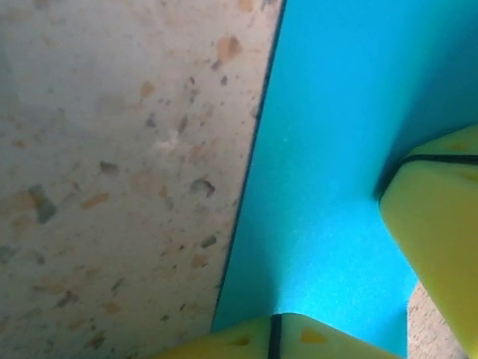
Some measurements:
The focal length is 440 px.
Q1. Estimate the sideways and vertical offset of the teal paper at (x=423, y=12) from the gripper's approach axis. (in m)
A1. 0.028 right, 0.063 up

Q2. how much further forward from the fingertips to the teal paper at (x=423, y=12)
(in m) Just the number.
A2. 0.019

